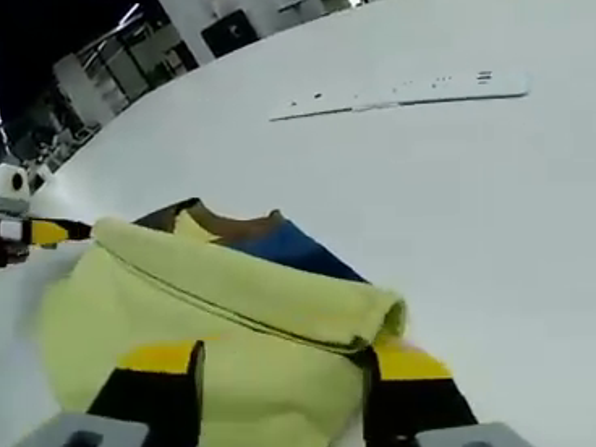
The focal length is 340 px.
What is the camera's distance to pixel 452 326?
137 millimetres

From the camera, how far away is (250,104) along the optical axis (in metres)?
0.510

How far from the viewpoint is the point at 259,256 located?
21.1 cm

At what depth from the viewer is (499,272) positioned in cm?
14.2

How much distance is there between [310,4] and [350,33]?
2.236m

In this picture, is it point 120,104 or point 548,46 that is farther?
point 120,104

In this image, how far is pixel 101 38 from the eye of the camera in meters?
4.258

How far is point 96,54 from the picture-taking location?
170.58 inches

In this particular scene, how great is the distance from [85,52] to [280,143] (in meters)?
5.779

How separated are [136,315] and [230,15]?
250.8 centimetres

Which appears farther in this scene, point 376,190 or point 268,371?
point 376,190

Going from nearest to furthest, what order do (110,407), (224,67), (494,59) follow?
(110,407), (494,59), (224,67)

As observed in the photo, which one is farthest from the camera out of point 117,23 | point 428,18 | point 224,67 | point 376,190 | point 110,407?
point 117,23

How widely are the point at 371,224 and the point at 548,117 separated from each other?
15.5 cm

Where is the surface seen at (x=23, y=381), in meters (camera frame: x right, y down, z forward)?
(-0.273, 0.174, 0.238)

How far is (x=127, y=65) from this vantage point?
4535 millimetres

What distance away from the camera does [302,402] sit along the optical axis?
128 millimetres

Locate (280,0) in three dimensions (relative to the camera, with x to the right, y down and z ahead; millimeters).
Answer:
(-116, -1785, 2331)

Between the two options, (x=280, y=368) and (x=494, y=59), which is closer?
(x=280, y=368)

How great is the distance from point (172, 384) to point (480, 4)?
626 millimetres

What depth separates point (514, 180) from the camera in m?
0.173

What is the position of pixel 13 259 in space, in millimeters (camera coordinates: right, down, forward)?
(-365, 61, 330)

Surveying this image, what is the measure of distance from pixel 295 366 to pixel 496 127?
8.17 inches
